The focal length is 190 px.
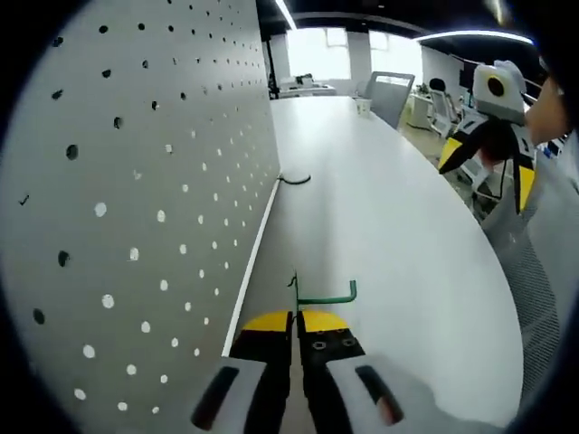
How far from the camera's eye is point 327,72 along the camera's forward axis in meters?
3.899

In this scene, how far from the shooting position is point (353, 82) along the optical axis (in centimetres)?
407.5

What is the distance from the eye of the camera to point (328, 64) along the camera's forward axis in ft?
12.339

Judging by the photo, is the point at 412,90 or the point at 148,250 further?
the point at 412,90

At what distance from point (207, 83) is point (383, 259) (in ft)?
0.785

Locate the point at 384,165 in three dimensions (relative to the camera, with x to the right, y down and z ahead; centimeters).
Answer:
(19.7, -11.8, 35.9)

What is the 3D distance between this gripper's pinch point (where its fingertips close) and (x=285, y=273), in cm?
7.6

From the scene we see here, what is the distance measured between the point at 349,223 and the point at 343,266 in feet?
0.224

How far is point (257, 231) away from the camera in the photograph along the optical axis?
23.5 cm

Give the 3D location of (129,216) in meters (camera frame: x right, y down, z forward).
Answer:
(-0.071, -0.002, 0.061)

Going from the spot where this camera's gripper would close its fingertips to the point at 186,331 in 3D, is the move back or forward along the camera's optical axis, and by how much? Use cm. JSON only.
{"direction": "back", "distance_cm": 3.2}

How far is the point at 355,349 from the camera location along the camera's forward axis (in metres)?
0.061

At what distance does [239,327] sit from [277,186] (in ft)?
0.783

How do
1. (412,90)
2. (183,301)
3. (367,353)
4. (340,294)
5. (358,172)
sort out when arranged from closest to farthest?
1. (183,301)
2. (367,353)
3. (340,294)
4. (358,172)
5. (412,90)

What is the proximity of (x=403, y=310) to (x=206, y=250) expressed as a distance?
183 mm

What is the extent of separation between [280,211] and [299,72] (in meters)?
5.337

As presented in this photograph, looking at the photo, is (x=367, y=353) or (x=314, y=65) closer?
(x=367, y=353)

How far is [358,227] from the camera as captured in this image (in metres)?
0.238

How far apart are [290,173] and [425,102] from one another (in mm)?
4600

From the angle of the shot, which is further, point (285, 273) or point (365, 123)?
point (365, 123)

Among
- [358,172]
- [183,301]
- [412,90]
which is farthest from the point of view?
[412,90]

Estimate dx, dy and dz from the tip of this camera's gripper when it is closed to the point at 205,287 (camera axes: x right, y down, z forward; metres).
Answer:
(-0.059, -0.003, -0.003)

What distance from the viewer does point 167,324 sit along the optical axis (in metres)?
0.078

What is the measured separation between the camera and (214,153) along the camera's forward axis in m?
0.132

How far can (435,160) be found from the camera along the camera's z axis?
190.7cm

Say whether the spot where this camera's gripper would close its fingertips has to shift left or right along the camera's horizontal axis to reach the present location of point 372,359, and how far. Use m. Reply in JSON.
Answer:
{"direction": "right", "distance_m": 0.032}

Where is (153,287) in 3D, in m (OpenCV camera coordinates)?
(-0.069, 0.033, 0.073)
